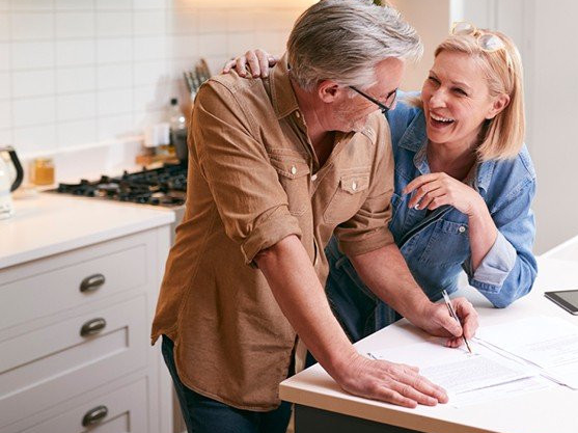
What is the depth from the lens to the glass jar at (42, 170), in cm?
352.0
